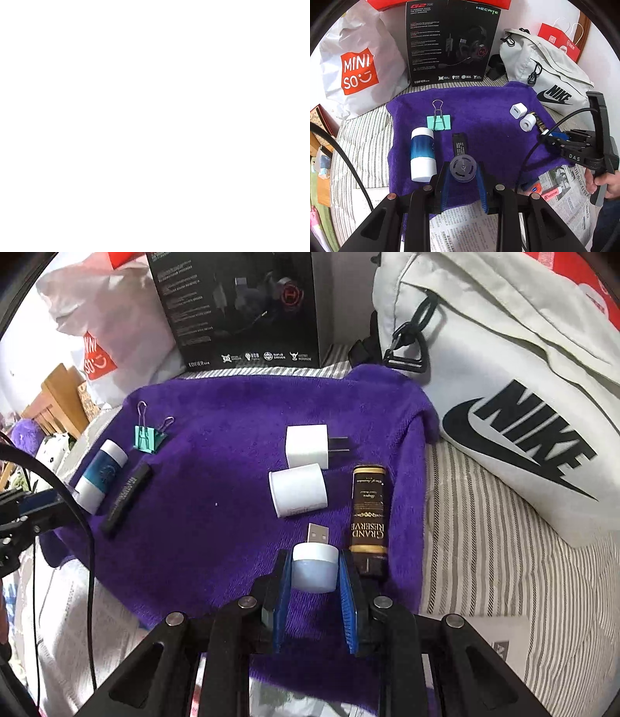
how far past the green binder clip at (439, 121) is the purple towel at (484, 108), depth-wise
Reply in plain English.
Answer: The camera's distance to the purple towel at (484, 108) is greater than its distance to the green binder clip at (439, 121) by 5.1 cm.
The pink eraser at (551, 195) and the black headset box at (451, 42): distance? Reply in plain English.
Answer: The black headset box at (451, 42) lies at a distance from the pink eraser at (551, 195) of about 37.6 cm.
depth from camera for the pink eraser at (551, 195)
Reply in plain English.
Answer: Along the camera's viewing axis, the pink eraser at (551, 195) is 15.2 cm out.
Distance between the green binder clip at (439, 121) and the black flat stick at (459, 144) please
Reply in plain English.
Answer: In the real scene, the green binder clip at (439, 121) and the black flat stick at (459, 144) are separated by 5.7 cm, point to point.
Verify: the black headset box at (451, 42) has smaller depth from the camera than the orange tin at (534, 188). True or false?
Answer: false
If I'm looking through this camera, how far away is the blue-and-white bottle at (422, 154)? Reply in plain English.
Answer: Relative to the camera, the blue-and-white bottle at (422, 154) sits at a depth of 14.8 cm.
Of the grey Nike bag at (548, 81) and the black flat stick at (459, 144), which sits deeper in the scene? Reply in plain English.
Answer: Checking the grey Nike bag at (548, 81) against the black flat stick at (459, 144), the farther from the camera turns out to be the grey Nike bag.
